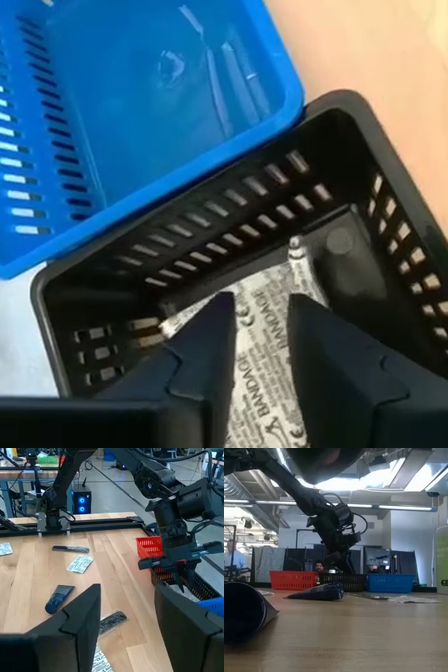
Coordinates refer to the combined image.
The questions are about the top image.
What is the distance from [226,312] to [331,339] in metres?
0.02

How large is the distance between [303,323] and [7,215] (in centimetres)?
11.6

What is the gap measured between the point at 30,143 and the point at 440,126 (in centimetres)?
15.3

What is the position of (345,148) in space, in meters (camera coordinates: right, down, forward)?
(0.033, -0.020, 0.119)

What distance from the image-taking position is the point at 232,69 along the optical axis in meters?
0.18

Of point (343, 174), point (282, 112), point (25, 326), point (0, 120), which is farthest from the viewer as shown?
point (25, 326)

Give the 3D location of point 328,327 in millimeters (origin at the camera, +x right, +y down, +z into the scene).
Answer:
(20, 20, 84)

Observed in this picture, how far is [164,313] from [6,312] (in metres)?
1.42

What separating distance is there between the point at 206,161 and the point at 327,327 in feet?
0.17

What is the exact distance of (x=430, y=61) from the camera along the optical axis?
5.85 inches

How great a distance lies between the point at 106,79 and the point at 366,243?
0.13 m

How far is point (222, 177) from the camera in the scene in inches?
4.63

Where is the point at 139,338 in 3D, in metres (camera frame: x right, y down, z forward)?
(-0.032, 0.044, 0.168)

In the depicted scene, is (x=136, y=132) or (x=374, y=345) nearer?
(x=374, y=345)

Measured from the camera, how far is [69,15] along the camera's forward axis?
0.694ft

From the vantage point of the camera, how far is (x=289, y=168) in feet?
0.40

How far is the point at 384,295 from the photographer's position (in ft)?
0.47

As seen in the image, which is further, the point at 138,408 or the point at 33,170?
the point at 33,170

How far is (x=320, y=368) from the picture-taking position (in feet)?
0.26

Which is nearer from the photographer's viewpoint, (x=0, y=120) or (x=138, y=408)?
(x=138, y=408)

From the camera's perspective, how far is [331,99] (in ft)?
0.34

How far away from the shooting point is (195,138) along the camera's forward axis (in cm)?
17.8

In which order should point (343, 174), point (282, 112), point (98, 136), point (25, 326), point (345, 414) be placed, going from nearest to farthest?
point (345, 414) < point (282, 112) < point (343, 174) < point (98, 136) < point (25, 326)
